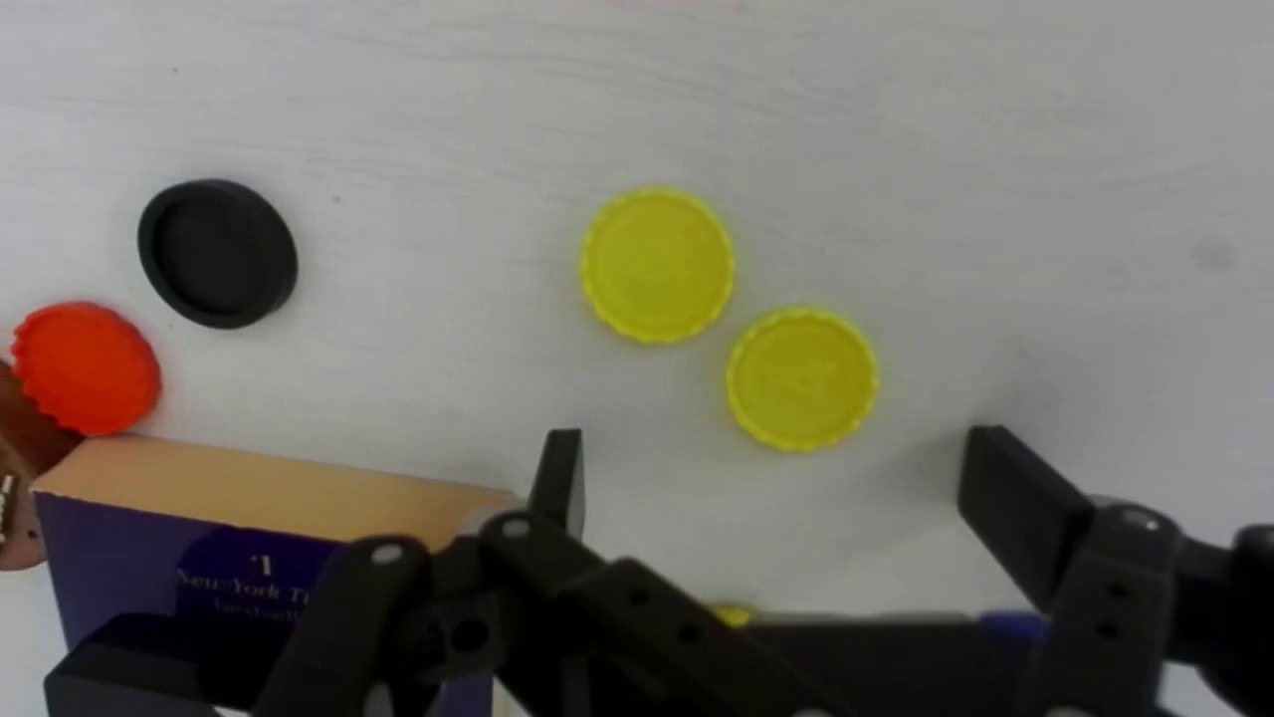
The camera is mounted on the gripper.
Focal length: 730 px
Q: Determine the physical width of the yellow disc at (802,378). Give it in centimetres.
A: 3.1
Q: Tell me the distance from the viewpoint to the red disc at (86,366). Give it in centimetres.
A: 17.0
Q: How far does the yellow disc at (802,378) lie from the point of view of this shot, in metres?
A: 0.152
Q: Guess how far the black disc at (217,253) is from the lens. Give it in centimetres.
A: 15.7
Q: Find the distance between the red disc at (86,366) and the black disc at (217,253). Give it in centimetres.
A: 4.7
